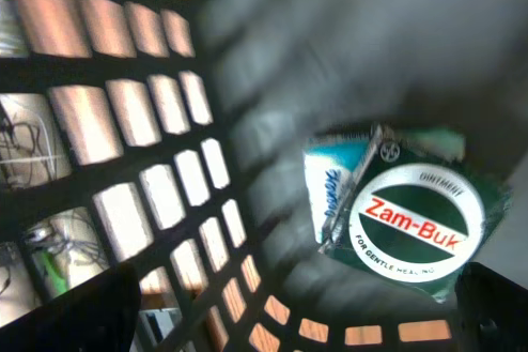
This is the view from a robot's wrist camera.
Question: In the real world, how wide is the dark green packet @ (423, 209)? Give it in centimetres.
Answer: 6.1

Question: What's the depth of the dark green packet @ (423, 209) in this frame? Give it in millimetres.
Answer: 146

